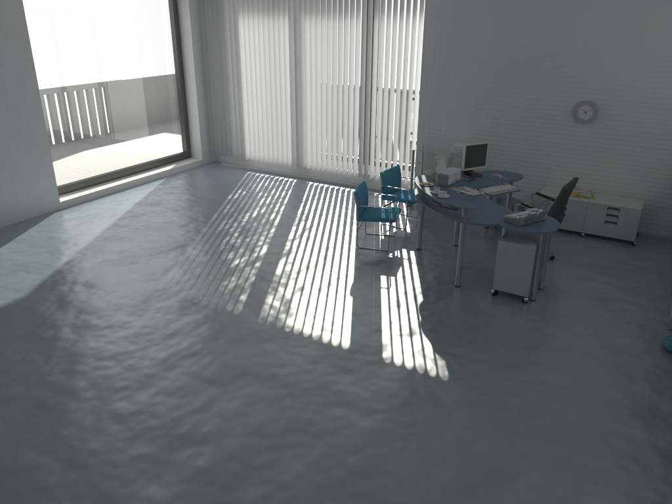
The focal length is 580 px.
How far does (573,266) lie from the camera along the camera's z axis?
6633mm

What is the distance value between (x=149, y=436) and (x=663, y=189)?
662 centimetres

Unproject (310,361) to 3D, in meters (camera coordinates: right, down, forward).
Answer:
(-0.21, 0.91, 4.82)

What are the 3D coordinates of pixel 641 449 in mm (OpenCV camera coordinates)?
(2040, 1317, 3886)

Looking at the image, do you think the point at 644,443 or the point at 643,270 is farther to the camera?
the point at 643,270

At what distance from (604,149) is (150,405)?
20.5ft

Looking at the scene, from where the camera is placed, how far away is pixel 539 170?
7.96 metres

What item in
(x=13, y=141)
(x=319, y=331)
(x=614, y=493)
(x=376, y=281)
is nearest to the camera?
(x=614, y=493)

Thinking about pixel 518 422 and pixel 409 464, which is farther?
pixel 518 422

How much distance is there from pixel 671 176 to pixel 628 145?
2.07 ft

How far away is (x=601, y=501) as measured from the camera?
11.4 feet

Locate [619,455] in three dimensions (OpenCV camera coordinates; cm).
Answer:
(187, 134, 383)

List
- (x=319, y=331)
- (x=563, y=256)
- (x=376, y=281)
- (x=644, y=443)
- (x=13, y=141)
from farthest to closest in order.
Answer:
(x=13, y=141), (x=563, y=256), (x=376, y=281), (x=319, y=331), (x=644, y=443)

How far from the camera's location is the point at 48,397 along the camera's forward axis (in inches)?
172

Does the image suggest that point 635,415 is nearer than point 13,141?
Yes

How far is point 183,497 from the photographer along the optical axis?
3479 mm

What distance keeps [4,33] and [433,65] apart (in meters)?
5.58

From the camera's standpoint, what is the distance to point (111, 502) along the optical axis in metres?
3.44

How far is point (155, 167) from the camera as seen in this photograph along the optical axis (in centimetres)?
1018

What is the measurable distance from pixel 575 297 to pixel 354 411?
2942 millimetres

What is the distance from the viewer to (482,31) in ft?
25.3

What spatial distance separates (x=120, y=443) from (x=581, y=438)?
312 cm

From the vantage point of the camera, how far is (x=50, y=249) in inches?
277
